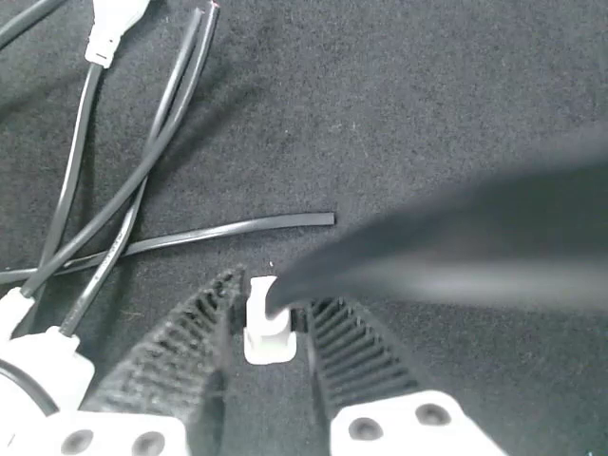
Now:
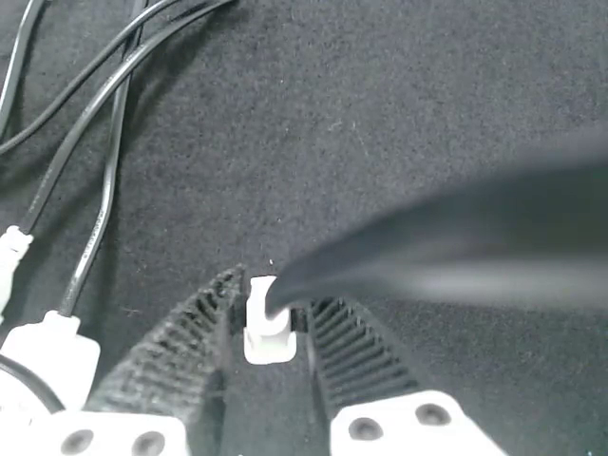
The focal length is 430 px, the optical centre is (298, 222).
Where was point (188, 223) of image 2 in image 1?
[188, 226]
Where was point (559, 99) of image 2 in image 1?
[558, 100]
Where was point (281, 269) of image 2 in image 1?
[281, 270]
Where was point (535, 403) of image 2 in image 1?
[535, 403]
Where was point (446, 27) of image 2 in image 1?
[446, 28]
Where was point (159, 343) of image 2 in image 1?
on the gripper
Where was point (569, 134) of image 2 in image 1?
[569, 135]
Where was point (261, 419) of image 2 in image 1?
[262, 421]
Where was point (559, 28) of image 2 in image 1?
[558, 29]
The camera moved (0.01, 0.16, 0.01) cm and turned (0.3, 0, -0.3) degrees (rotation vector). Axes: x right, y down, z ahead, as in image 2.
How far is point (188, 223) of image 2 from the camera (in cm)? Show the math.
Match in image 1: (188, 226)
Lens distortion: small
Corrected for the turn = (188, 226) rotated by (-0.3, 0, 0.3) degrees = (188, 228)
Parallax in y = 228 - 223 = 5 px, too small to triangulate
Depth ~ 16.9 cm
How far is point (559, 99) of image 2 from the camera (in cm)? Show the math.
Match in image 1: (558, 100)
Lens distortion: small
Corrected for the turn = (558, 100) rotated by (-0.3, 0, 0.3) degrees = (558, 104)
Parallax in y = 104 - 99 = 5 px, too small to triangulate
Depth ~ 16.4 cm
